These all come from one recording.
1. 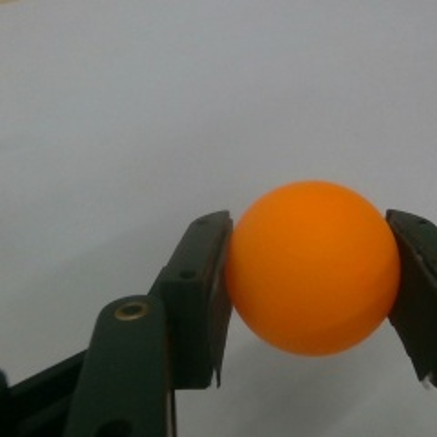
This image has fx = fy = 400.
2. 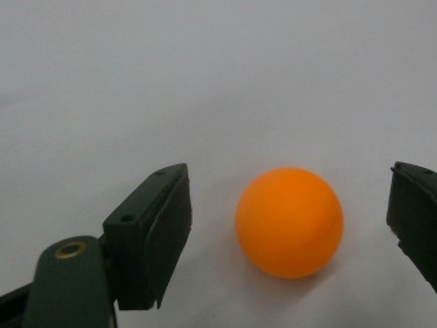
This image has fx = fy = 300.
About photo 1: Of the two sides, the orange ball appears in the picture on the right.
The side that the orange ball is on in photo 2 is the right.
